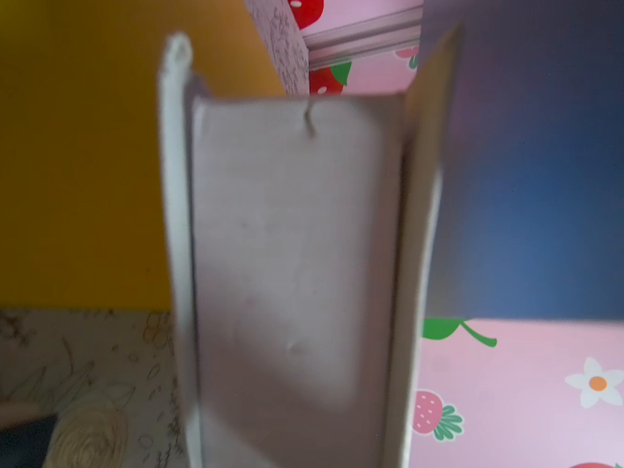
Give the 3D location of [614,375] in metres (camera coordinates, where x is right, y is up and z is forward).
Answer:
(0.394, -0.175, 0.428)

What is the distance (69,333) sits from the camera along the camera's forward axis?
9.9cm

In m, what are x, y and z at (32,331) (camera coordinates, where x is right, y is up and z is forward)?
(-0.086, -0.028, 0.088)

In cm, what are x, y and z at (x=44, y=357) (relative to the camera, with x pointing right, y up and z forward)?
(-8.6, -3.7, 9.1)

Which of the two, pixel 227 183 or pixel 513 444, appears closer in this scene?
pixel 227 183

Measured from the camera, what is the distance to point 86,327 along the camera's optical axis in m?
0.105

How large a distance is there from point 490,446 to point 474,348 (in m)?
0.136

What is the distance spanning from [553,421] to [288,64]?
56.1 cm

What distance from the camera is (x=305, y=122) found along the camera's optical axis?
55mm

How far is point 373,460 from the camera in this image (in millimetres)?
59

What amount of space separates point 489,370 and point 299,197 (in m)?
0.520

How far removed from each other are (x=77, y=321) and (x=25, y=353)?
0.018 metres

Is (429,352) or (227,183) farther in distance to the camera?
(429,352)

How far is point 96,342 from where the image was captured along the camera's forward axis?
0.355 feet

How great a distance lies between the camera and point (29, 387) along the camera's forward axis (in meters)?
0.085

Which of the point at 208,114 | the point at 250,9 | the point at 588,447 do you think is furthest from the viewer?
the point at 588,447

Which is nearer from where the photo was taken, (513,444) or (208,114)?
(208,114)

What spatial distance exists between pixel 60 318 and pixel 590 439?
2.008 ft

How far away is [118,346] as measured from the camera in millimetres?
118

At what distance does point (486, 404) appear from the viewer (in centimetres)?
46.0

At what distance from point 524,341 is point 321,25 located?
517 mm

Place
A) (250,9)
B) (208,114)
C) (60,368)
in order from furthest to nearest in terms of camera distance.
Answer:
(250,9)
(60,368)
(208,114)

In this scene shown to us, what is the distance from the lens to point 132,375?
123 millimetres
